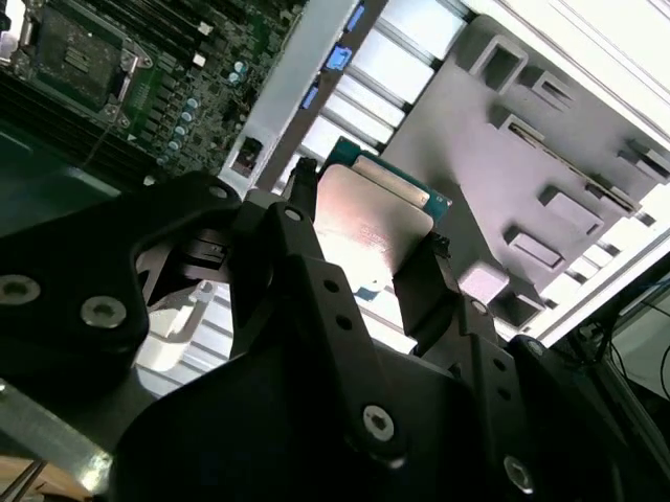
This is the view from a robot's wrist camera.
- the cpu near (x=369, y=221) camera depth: 14.3 cm
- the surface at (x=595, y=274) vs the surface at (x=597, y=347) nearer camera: The surface at (x=595, y=274)
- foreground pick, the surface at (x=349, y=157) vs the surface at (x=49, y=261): The surface at (x=49, y=261)
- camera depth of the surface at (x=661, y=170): 33.3 cm
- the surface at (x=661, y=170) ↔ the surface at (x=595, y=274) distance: 12.3 cm
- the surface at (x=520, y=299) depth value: 41.6 cm
